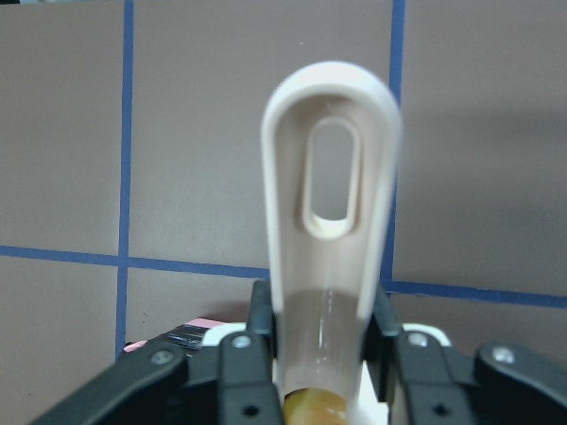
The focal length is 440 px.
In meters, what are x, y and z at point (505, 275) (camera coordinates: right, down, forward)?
(0.165, 0.047, 0.326)

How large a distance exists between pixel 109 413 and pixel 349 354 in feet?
0.259

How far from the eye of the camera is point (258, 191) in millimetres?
358

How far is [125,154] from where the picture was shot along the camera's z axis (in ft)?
1.243

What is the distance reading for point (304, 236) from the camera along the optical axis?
4.97 inches

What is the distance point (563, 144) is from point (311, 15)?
0.698 feet

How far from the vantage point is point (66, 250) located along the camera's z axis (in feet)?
1.290

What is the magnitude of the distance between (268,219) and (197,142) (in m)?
0.267

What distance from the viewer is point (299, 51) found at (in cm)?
34.8

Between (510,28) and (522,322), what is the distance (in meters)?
0.219

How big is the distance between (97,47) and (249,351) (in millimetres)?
362

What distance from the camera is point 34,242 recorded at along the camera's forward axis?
15.69 inches

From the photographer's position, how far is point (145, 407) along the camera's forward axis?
92 mm

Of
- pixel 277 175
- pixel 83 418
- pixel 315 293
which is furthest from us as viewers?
pixel 315 293

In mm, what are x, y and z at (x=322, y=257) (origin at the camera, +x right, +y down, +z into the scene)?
(12, 13, 129)

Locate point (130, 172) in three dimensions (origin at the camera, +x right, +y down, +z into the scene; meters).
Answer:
(-0.132, -0.035, 0.379)

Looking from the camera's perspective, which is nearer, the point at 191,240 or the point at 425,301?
the point at 425,301

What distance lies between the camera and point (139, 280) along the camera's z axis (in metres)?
0.381

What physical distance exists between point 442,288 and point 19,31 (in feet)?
1.407

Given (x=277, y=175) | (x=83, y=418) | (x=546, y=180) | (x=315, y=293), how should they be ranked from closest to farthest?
1. (x=83, y=418)
2. (x=277, y=175)
3. (x=315, y=293)
4. (x=546, y=180)

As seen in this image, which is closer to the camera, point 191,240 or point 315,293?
point 315,293

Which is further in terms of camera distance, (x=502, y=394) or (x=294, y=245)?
(x=294, y=245)

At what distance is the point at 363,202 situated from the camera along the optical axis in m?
0.115
